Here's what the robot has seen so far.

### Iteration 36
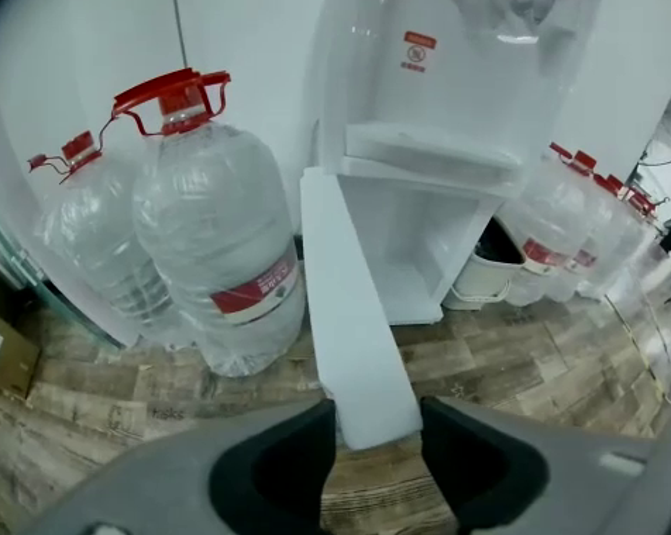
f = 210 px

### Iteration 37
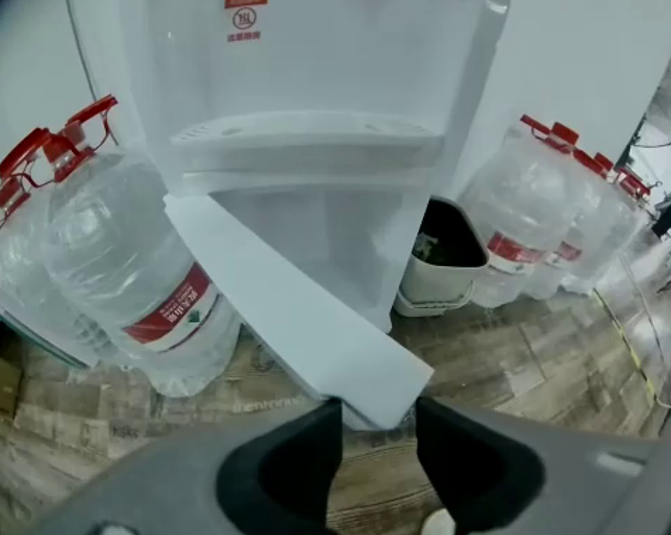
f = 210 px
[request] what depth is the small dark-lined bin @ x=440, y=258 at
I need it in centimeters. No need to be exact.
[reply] 46
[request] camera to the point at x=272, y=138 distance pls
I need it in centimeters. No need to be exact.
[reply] 15
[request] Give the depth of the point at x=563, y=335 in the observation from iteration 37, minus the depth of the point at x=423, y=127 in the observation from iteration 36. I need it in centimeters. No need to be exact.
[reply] 21
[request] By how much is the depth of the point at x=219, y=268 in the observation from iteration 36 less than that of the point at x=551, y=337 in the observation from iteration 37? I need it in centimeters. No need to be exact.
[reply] 15
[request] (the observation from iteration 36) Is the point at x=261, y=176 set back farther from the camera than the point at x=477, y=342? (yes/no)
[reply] No
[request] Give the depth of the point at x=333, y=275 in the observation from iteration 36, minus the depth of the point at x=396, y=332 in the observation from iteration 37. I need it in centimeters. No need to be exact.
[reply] -36
